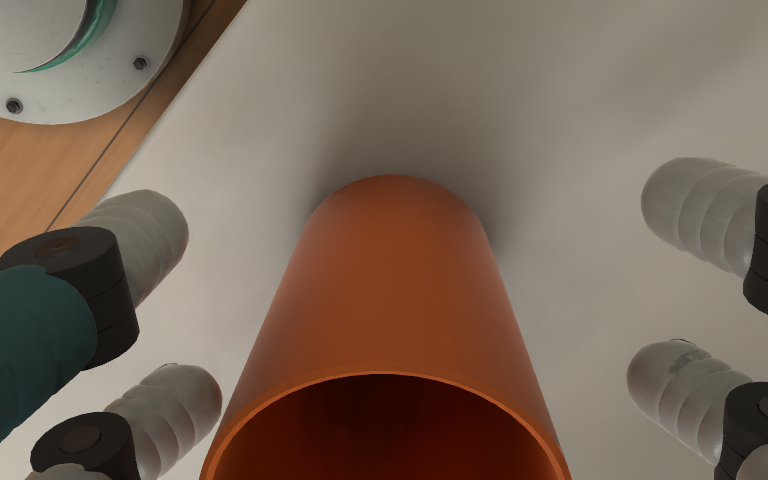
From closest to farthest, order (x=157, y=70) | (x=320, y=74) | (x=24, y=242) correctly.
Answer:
(x=24, y=242), (x=320, y=74), (x=157, y=70)

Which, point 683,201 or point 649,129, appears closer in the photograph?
point 683,201

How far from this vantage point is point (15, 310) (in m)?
0.091

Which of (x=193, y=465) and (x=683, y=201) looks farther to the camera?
(x=193, y=465)

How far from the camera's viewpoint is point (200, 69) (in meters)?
0.177

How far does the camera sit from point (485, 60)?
0.174m

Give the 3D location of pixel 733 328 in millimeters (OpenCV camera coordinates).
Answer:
(98, 25, 203)

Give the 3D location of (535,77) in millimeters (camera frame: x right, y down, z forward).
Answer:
(36, -39, 175)

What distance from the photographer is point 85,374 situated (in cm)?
21.6

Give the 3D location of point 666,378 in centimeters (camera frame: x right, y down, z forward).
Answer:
(5.1, 2.5, 13.1)

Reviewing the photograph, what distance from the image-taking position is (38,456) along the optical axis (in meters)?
0.120

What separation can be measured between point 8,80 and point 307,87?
3.577ft

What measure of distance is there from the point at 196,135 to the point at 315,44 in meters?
0.038

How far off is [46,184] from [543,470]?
4.099 ft

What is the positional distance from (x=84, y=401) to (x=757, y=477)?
0.185 m

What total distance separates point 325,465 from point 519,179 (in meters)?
0.085

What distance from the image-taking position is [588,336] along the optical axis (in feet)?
0.675

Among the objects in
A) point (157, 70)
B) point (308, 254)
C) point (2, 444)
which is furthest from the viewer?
point (157, 70)

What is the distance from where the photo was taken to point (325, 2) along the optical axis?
0.169m

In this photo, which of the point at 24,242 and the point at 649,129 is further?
the point at 649,129

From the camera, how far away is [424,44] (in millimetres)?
172

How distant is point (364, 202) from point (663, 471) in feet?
0.443

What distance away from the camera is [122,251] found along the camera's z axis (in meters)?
0.110
